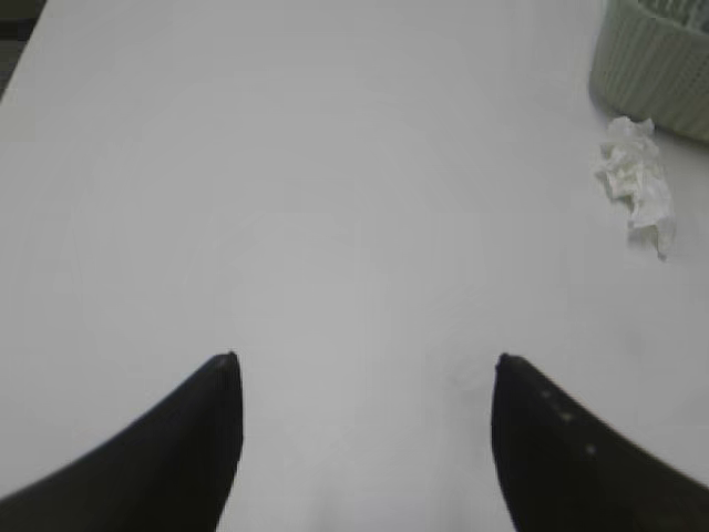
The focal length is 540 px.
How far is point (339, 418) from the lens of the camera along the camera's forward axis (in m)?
0.320

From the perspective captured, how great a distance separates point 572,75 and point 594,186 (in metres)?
0.108

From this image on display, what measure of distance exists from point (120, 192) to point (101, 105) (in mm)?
86

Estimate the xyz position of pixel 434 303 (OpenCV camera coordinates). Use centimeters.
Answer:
(5.0, 3.4, 35.4)

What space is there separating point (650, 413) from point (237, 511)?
0.798ft

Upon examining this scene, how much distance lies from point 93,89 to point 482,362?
0.364m

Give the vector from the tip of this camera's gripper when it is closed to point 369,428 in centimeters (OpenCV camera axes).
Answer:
(0.5, 7.1, 19.8)

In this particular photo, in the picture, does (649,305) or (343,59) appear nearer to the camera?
(649,305)

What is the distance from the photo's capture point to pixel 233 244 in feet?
1.226

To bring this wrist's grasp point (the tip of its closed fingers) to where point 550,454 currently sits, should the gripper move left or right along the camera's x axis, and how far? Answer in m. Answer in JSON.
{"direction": "right", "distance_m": 0.029}

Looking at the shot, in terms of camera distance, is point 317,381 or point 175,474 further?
point 317,381

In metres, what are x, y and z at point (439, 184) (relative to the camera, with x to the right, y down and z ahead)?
(0.059, -0.048, 0.397)

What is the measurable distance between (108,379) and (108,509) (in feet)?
0.970

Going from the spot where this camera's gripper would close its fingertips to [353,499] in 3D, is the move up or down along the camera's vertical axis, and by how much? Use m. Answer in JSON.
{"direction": "down", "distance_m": 0.104}

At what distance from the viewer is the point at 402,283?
361 mm

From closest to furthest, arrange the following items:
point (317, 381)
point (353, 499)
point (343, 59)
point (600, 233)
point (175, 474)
point (175, 474), point (353, 499), point (317, 381), point (600, 233), point (343, 59)

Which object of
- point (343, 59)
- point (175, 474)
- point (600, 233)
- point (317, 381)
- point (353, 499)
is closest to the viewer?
point (175, 474)

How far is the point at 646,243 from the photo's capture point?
0.375m

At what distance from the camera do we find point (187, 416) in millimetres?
90

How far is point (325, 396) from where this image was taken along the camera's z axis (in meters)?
0.327

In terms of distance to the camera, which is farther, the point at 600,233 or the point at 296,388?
the point at 600,233

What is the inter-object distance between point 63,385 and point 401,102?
308mm

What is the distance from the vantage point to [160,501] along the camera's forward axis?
0.077m

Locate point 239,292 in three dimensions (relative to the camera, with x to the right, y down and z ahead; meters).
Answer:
(-0.078, 0.027, 0.357)

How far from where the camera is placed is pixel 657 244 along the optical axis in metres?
0.373

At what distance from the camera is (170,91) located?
43.7 centimetres

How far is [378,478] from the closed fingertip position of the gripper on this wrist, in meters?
0.209
